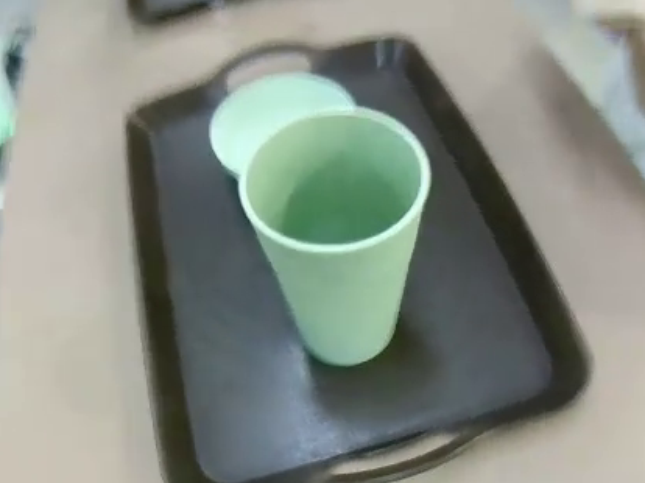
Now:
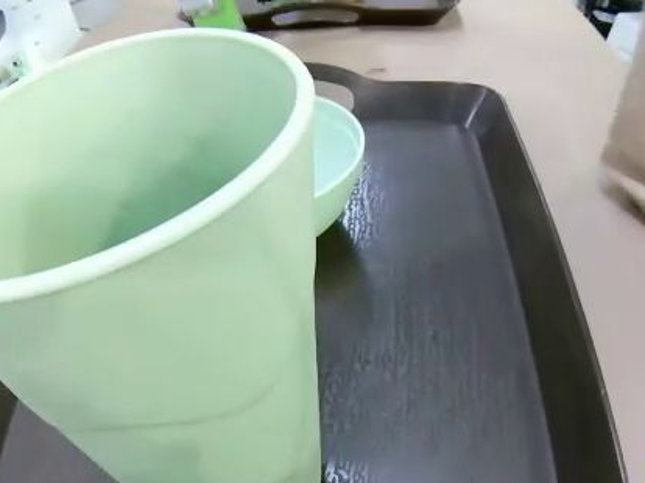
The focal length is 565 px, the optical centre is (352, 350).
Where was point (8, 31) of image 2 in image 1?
out of view
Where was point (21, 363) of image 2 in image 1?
[351, 261]
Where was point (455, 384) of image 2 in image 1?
[442, 239]
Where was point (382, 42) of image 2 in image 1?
[304, 3]
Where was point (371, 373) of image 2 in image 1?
hidden
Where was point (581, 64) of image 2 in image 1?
out of view
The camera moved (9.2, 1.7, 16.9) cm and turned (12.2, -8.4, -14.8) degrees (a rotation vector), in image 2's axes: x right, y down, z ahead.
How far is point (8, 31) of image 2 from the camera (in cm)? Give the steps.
Match in image 1: out of view, so can't triangulate
Estimated depth ~ 68.2 cm
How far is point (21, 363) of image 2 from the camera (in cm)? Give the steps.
Match in image 1: (351, 261)
Lens distortion: too large to triangulate
Estimated depth ~ 8.0 cm
